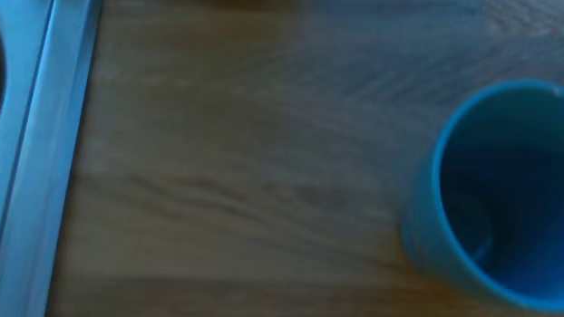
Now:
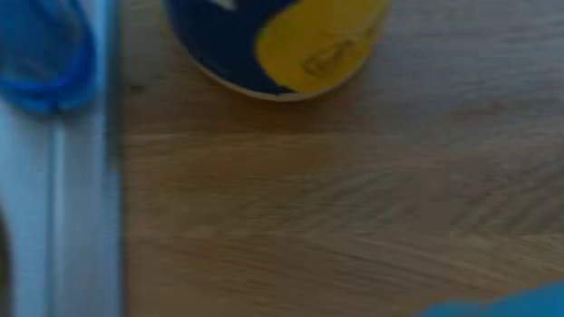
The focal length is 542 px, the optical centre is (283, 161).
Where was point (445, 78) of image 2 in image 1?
out of view
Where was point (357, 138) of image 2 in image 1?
[287, 19]
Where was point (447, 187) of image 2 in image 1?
[353, 63]
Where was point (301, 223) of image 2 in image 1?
[232, 78]
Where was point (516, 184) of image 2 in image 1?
[409, 66]
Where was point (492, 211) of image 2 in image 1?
[386, 85]
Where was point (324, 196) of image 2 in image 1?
[253, 61]
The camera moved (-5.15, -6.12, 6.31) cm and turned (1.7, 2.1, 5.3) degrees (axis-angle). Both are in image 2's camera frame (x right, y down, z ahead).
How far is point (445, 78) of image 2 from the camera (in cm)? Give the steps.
Same point in image 1: out of view, so can't triangulate
Depth by eye ≈ 26.4 cm
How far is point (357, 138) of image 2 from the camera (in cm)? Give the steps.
Same point in image 1: (287, 19)
Lens distortion: small
With the camera's turn undone = (287, 19) rotated by (-1.7, -2.1, -5.3) degrees = (255, 37)
Parallax in x = 255 − 357 = -102 px
Pixels from centre = 255 − 283 = -28 px
Depth = (focal length × move right − pixels from centre × move ahead) ÷ parallax = (542 × (-5.15) − (-28) × 6.31) ÷ (-102) = (-2791.3 − (-176.68)) ÷ (-102) = -2614.62 ÷ (-102) = 25.6 cm
